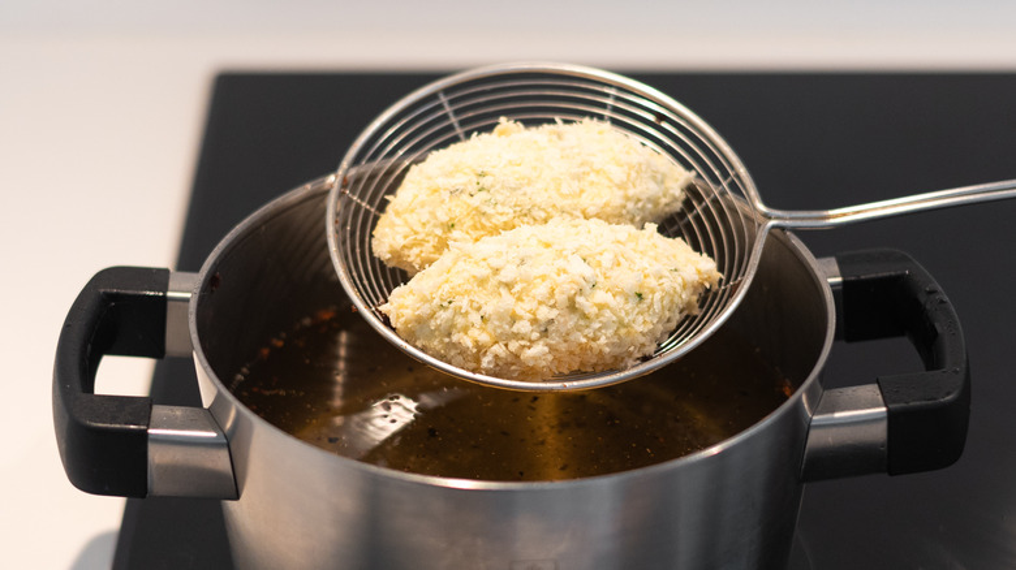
The pot's black handle at column 108, row 418 is how far from the camera? Answer in a sentence. As far as I can tell, the pot's black handle at column 108, row 418 is 52.4 centimeters from the camera.
